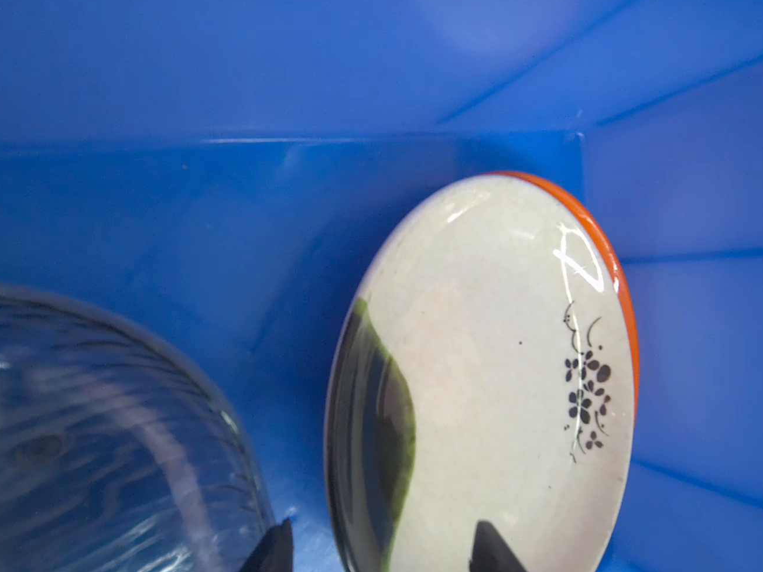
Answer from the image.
**Horizontally, is the gripper to the left or right of the orange plate at (628,315) in the frame?**
left

**Which horizontal direction does the cream plate at (482,400) take toward the orange plate at (628,315) in this image, right or left?**
right

